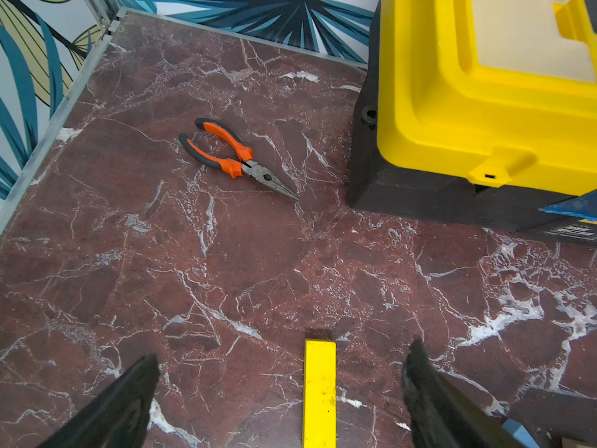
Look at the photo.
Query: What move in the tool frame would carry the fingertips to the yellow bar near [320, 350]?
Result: Right by 4.1 cm / down by 13.1 cm / forward by 10.7 cm
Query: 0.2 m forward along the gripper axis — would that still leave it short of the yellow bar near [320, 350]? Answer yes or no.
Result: No
